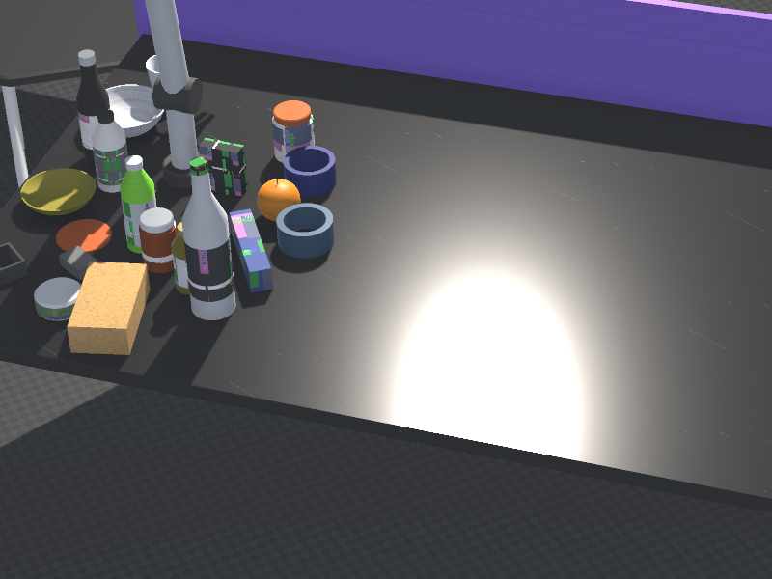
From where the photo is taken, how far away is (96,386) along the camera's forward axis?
15.940ft

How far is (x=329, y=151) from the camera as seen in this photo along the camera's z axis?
155.27 inches

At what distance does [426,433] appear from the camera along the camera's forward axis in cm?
339.6

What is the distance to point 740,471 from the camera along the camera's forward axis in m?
3.297

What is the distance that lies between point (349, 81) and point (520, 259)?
0.672m

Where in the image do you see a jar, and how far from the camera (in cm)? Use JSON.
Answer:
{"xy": [291, 127], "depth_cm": 394.2}

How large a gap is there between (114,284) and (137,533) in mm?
993

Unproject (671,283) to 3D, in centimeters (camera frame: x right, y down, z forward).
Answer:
(49.1, -1.1, 367.7)

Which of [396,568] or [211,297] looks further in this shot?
[396,568]

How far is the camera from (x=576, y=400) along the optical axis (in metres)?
3.441

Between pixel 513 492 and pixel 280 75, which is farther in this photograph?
pixel 513 492

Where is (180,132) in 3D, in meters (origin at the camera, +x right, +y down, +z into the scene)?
(-0.373, -0.286, 3.888)

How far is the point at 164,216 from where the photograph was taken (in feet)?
12.149

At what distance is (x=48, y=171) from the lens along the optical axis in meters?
3.953

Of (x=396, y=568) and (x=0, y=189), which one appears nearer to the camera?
(x=396, y=568)

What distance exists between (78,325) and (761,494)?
1150 millimetres

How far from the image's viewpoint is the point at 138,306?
142.63 inches

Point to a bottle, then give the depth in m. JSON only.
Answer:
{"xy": [207, 249], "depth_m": 3.545}

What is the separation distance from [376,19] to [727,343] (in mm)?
1067
